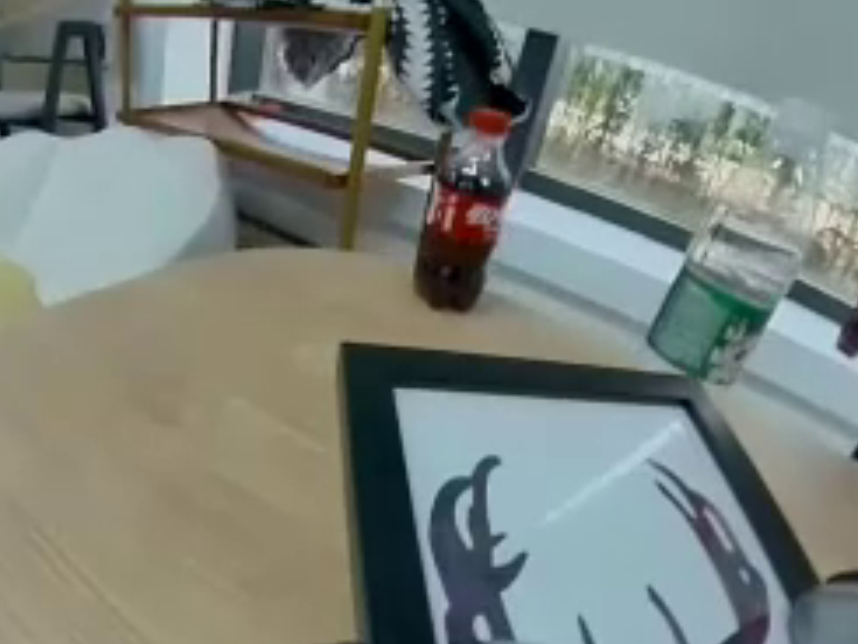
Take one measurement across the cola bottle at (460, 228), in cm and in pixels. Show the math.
Physical size ≈ 16.9 cm
Edge pixels: (443, 305), (488, 110)
Size in the image = √((488 − 443)² + (305 − 110)²) = 200 px
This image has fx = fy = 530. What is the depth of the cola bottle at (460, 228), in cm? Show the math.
Distance = focal length × physical size ÷ size in the image = 530 × 16.9 ÷ 200 = 44.8 cm
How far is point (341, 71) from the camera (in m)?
1.387
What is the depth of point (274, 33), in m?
1.441
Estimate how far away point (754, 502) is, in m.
0.153
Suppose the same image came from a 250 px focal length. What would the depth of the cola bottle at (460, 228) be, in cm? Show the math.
Distance = focal length × physical size ÷ size in the image = 250 × 16.9 ÷ 200 = 21.1 cm
